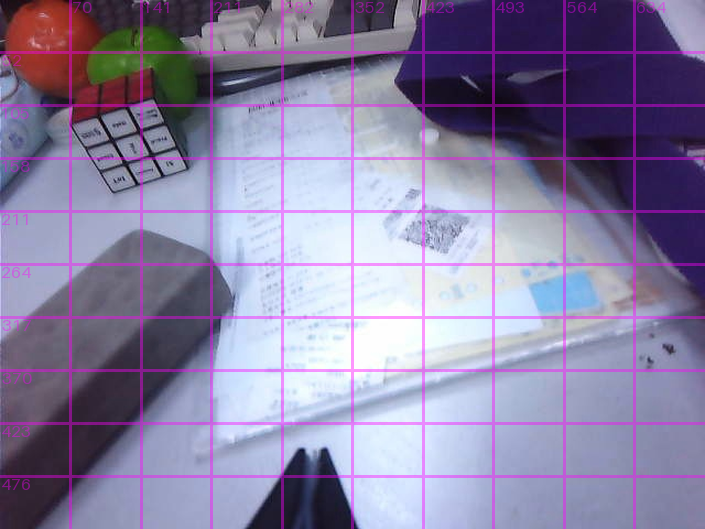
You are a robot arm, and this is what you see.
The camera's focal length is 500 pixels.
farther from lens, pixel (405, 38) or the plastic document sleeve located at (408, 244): pixel (405, 38)
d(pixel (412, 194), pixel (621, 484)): 16.7 centimeters
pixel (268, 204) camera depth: 30.4 centimeters
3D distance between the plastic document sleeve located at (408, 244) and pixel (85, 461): 17.1 centimeters
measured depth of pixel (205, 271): 23.6 centimeters
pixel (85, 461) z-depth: 20.7 centimeters
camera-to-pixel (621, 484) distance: 17.1 centimeters
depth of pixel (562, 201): 25.7 centimeters
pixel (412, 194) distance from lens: 27.8 centimeters
